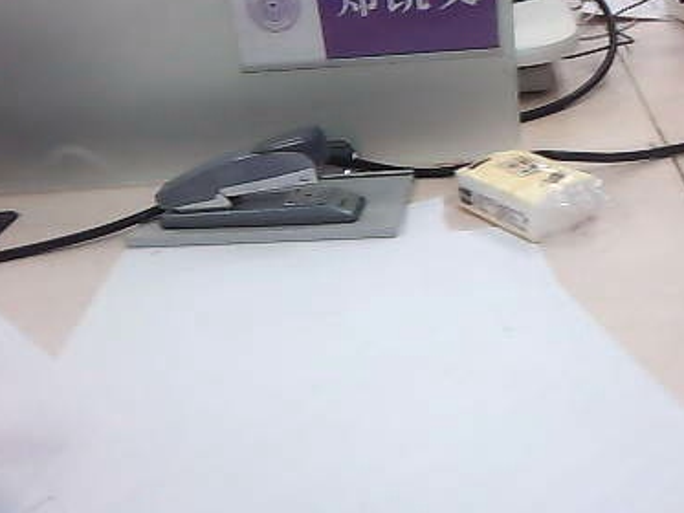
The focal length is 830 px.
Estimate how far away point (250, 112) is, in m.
0.603
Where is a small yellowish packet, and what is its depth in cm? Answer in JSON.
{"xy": [529, 191], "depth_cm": 48.7}
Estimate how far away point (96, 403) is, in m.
0.398
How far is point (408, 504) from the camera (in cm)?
31.9
